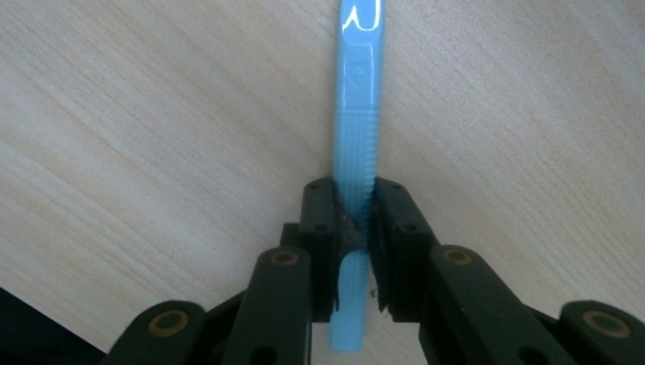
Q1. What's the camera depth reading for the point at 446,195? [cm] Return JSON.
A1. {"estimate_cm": 11.1}

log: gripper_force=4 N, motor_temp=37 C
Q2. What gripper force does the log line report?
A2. 4 N

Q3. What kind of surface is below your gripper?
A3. A pale wood-grain surface

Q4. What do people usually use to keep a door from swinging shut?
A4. A doorstop

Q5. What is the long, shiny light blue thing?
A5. It looks like a slim plastic handle with a ridged grip, though I can't tell what tool it belongs to.

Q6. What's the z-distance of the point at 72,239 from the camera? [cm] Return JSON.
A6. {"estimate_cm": 11.8}

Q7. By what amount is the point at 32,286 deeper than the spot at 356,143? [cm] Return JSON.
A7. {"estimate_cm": 3.7}

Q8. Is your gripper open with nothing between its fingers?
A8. No, there is an object between the fingers.

